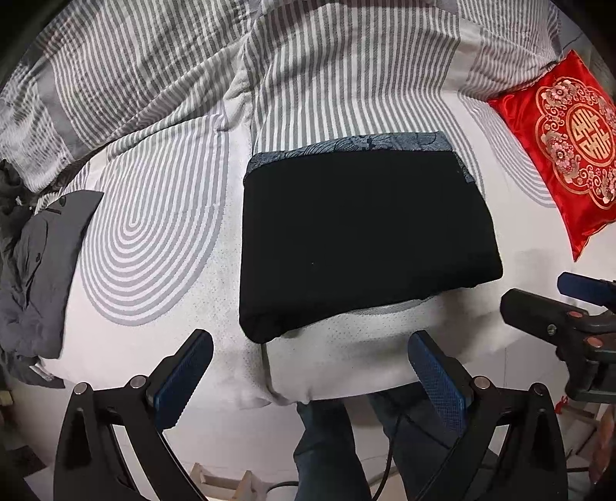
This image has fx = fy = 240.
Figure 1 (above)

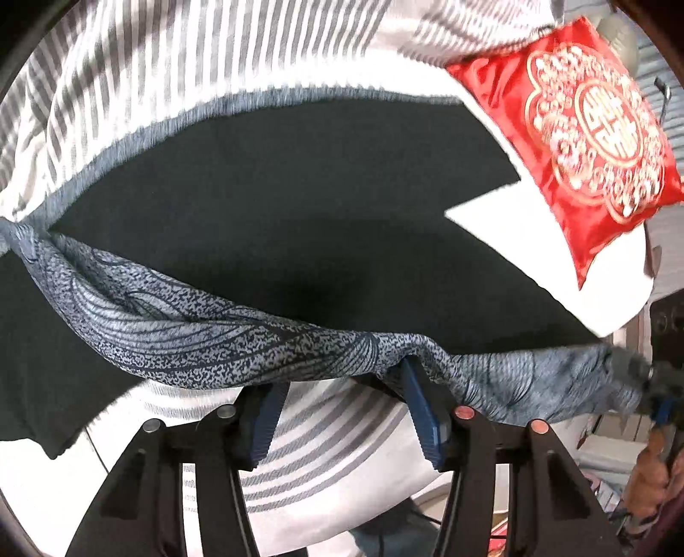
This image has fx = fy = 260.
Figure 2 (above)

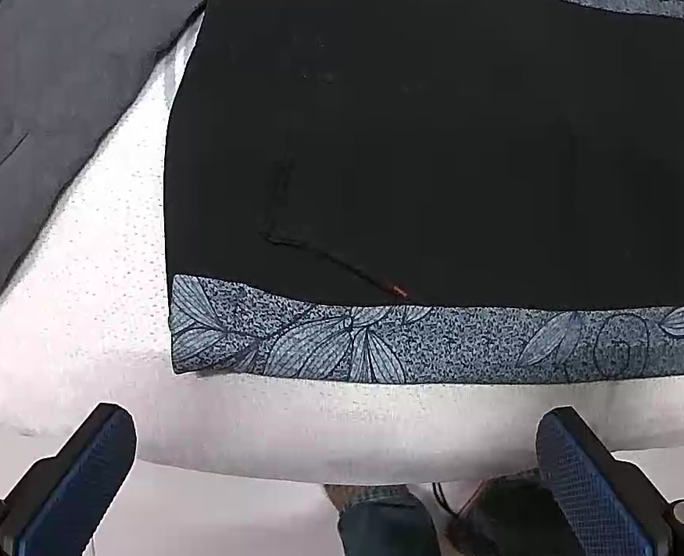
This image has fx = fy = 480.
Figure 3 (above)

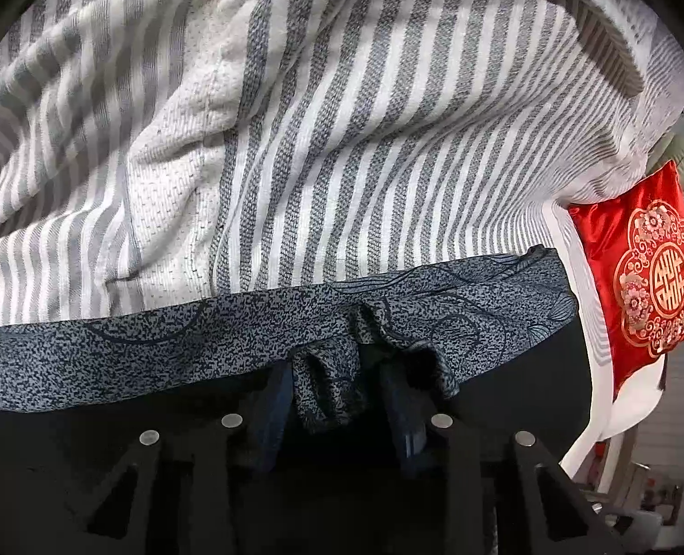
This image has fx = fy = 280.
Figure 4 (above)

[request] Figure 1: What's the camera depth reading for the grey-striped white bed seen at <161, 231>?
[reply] 28.2 cm
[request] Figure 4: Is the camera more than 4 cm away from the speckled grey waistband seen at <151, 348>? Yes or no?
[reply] Yes
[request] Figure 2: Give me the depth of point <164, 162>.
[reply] 13.0 cm
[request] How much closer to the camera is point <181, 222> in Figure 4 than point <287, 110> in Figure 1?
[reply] 21.8 cm
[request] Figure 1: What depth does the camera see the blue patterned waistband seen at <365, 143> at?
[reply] 22.9 cm
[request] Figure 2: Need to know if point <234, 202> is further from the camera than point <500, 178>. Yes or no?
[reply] No
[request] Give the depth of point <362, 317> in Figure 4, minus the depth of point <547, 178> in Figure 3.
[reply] -17.7 cm
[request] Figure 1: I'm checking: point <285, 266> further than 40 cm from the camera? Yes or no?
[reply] No
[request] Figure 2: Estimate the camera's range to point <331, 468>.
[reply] 15.3 cm
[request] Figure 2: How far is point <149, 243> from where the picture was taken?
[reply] 12.6 cm
